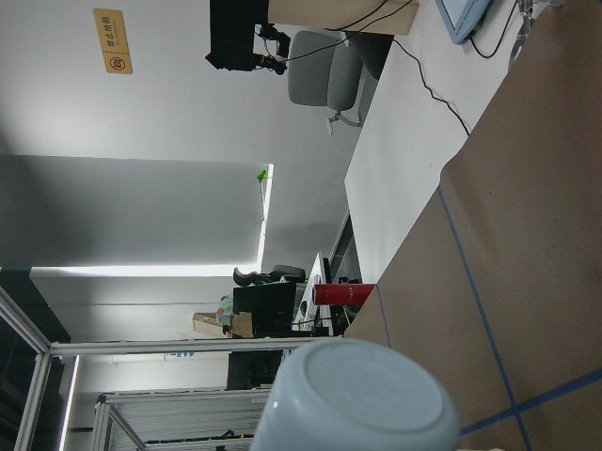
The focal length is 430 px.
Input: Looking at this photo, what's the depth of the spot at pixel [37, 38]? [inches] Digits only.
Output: 96.4
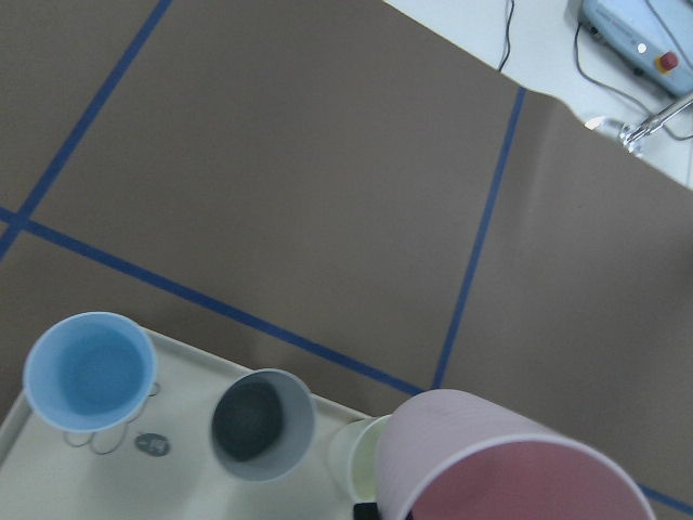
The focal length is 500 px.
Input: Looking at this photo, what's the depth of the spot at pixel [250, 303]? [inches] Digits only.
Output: 18.9
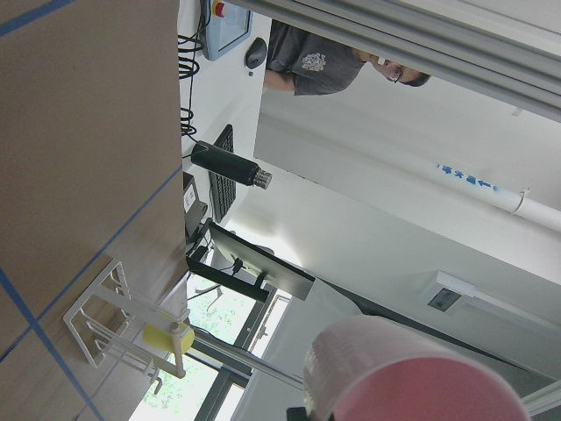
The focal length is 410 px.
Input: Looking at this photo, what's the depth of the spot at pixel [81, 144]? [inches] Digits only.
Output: 20.9
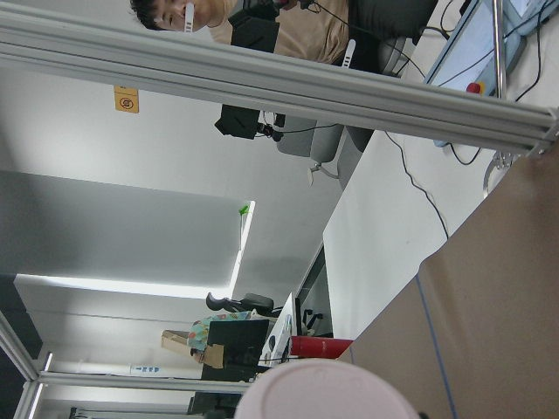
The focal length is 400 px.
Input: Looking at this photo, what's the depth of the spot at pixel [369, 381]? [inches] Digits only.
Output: 8.8
